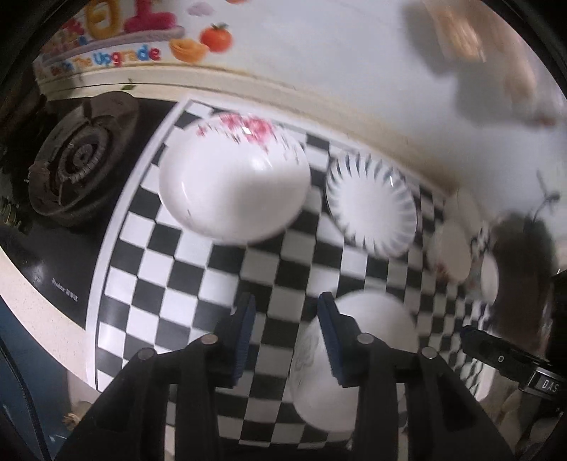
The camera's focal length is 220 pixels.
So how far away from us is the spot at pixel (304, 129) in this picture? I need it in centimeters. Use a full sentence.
In this image, the depth of the spot at pixel (304, 129) is roughly 35.1 centimeters.
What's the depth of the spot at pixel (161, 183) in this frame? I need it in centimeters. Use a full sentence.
The distance from the camera to the spot at pixel (161, 183) is 24.2 centimeters.
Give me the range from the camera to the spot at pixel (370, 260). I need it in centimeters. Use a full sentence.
Looking through the camera, the spot at pixel (370, 260) is about 31.0 centimeters away.
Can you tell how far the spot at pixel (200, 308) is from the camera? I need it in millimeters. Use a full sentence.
From where the picture was taken, the spot at pixel (200, 308) is about 236 millimeters away.
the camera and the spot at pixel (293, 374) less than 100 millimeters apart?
No
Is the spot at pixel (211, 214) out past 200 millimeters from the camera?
Yes
